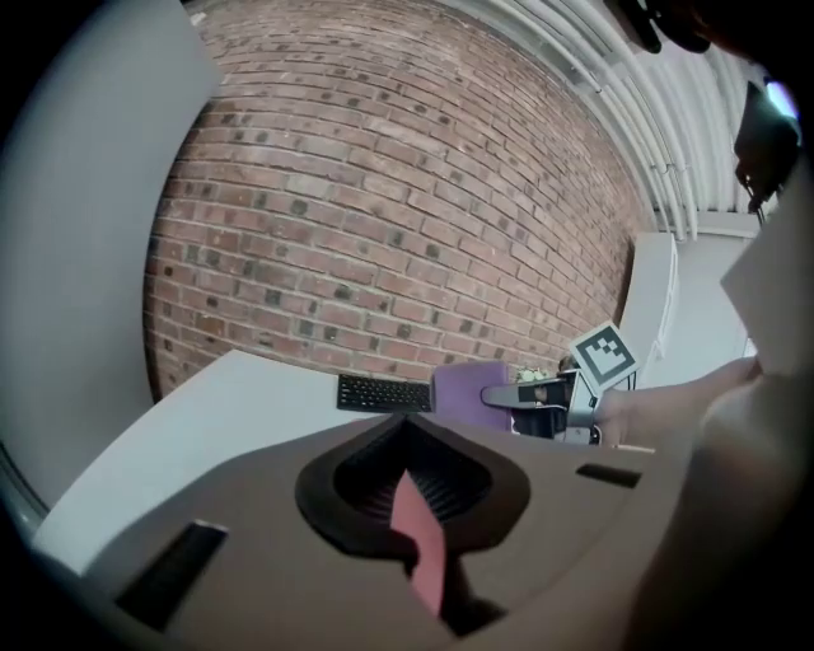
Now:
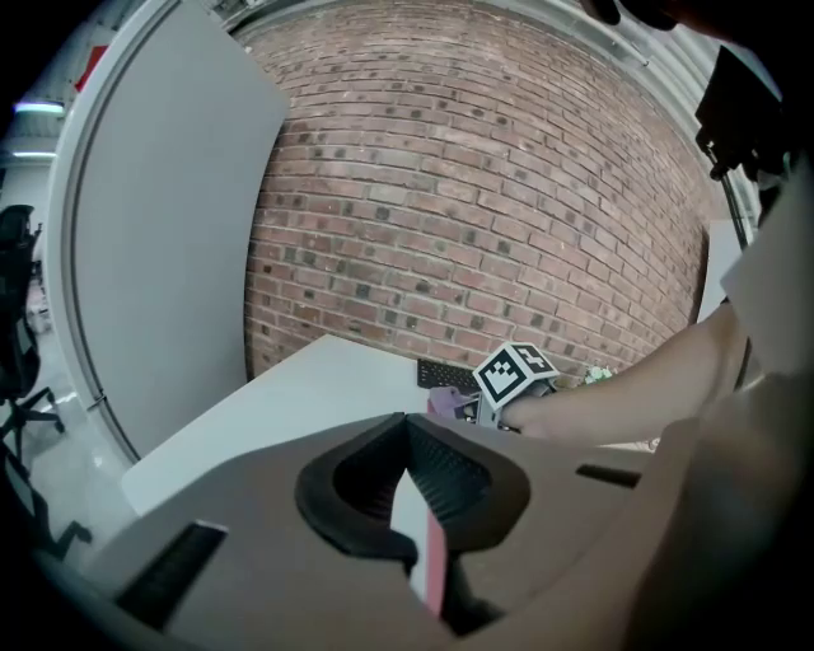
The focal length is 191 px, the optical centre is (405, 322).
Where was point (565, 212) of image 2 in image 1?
[498, 218]
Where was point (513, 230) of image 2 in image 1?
[443, 233]
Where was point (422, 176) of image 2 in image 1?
[349, 168]
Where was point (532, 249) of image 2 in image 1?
[462, 254]
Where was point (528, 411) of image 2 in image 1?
hidden
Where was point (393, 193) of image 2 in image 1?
[313, 185]
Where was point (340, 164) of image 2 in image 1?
[259, 150]
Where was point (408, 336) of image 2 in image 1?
[327, 349]
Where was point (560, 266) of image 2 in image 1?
[490, 272]
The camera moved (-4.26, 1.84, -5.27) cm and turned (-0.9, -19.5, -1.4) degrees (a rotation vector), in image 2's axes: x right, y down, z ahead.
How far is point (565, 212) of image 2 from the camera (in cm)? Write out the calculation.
Match in image 1: (498, 218)
Lens distortion: too large to triangulate
Estimated depth ≈ 44.5 cm
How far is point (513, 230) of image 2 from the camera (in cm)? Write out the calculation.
Match in image 1: (443, 233)
Lens distortion: too large to triangulate
Estimated depth ≈ 48.1 cm
